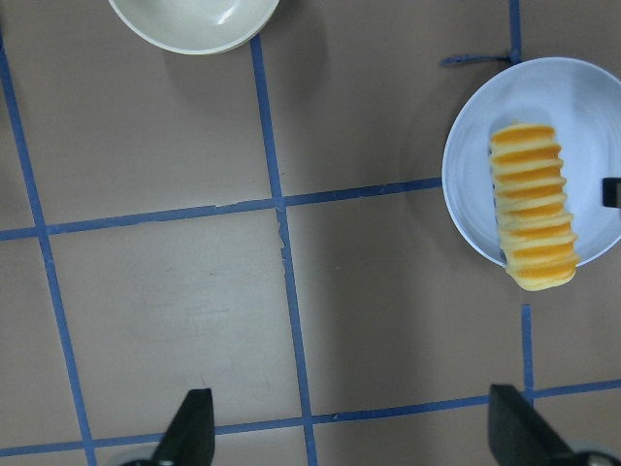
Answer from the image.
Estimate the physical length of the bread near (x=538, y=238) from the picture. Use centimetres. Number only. 15.6
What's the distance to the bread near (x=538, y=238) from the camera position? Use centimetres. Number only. 40.7
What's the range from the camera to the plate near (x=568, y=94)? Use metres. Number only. 0.425
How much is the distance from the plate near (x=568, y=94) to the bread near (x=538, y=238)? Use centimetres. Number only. 14.2
